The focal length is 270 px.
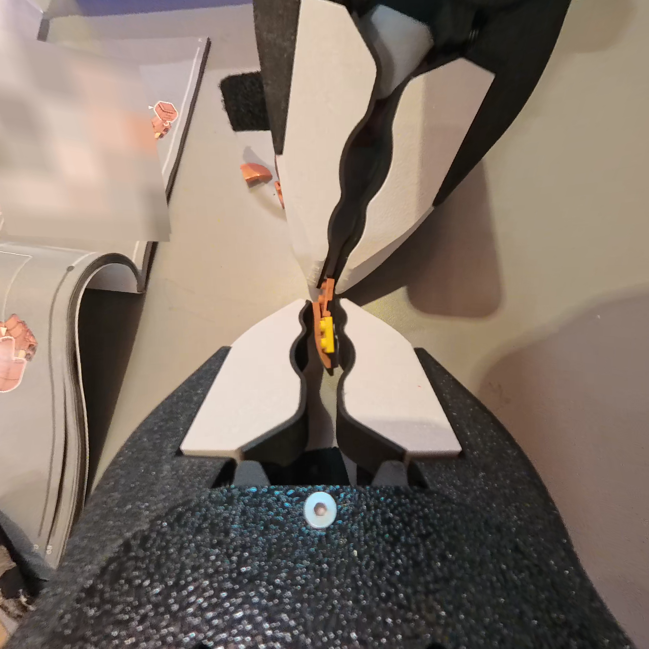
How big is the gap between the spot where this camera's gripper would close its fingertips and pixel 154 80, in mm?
211

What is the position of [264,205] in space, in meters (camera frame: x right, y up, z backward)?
(-0.037, 0.074, -0.168)

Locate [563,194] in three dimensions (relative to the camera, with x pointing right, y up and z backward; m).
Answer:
(0.131, 0.071, -0.149)

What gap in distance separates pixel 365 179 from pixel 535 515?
168 millimetres

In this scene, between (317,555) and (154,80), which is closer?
(317,555)

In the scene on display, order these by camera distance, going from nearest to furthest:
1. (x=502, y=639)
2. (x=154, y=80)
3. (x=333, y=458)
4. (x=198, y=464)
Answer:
(x=502, y=639) → (x=198, y=464) → (x=333, y=458) → (x=154, y=80)

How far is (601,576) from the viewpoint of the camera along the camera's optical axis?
0.370ft

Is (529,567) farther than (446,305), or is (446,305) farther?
(446,305)

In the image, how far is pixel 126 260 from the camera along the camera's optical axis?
0.486 ft

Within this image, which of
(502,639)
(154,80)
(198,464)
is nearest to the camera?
(502,639)

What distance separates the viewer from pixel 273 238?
0.533 feet

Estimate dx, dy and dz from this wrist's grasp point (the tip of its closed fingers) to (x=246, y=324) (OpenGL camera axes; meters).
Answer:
(-0.043, -0.011, -0.010)

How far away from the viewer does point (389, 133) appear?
0.315 ft

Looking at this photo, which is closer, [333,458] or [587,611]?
[587,611]

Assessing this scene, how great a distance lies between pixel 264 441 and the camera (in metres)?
0.064

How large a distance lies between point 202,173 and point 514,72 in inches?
6.60

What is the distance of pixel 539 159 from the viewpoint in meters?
0.155

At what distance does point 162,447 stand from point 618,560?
18.1 centimetres

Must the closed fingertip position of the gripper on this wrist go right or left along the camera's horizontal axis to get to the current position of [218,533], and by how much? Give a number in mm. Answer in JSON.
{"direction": "left", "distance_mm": 17}

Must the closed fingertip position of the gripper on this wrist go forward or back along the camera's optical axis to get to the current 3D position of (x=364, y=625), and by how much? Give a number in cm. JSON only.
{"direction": "back", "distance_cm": 10.6}

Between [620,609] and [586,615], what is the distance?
5.00 inches

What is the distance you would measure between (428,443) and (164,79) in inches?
10.99

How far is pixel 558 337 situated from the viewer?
13.4cm

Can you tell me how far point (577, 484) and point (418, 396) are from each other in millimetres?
109

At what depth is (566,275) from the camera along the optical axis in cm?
14.0

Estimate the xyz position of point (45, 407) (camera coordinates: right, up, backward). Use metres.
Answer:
(-0.135, -0.040, -0.132)

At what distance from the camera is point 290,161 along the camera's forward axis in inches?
3.88
